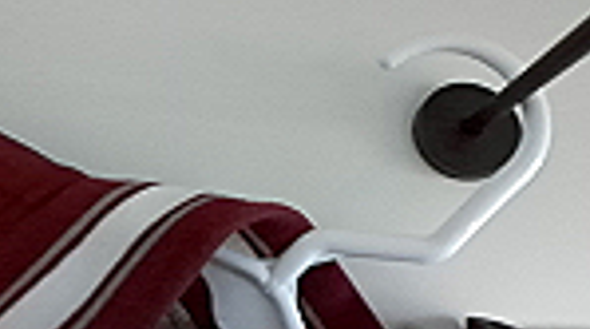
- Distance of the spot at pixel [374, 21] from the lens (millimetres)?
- It's roughly 242 mm from the lens.
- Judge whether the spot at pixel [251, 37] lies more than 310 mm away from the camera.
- No
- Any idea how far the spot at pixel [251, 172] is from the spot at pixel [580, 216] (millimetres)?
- Close to 196 mm.
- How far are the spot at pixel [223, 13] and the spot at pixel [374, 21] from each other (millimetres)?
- The distance is about 100 mm.
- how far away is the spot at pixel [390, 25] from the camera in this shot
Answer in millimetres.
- It's about 242 mm away.
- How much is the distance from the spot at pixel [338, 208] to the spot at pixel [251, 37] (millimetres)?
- Around 123 mm, point to point.
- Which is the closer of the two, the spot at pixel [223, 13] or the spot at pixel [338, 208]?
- It looks like the spot at pixel [338, 208] is nearer.
